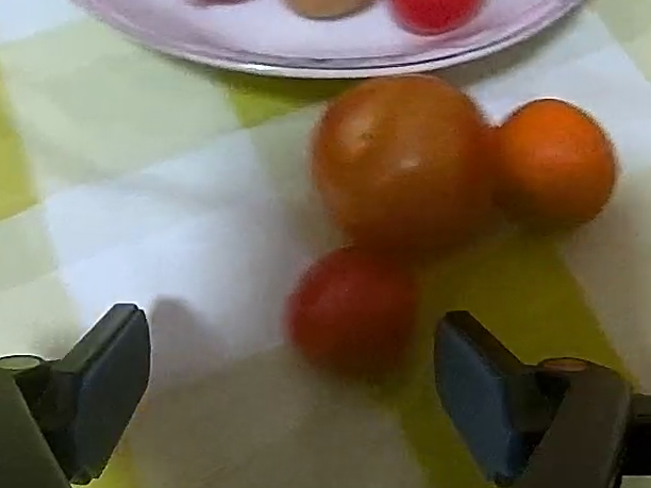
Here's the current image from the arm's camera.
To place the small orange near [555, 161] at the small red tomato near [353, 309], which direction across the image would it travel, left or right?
left

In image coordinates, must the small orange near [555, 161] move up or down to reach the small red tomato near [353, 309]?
down

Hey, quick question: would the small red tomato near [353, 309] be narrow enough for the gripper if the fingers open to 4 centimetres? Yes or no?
Yes

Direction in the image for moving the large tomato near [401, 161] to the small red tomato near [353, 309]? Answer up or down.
down

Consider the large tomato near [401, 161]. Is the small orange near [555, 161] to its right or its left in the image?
right

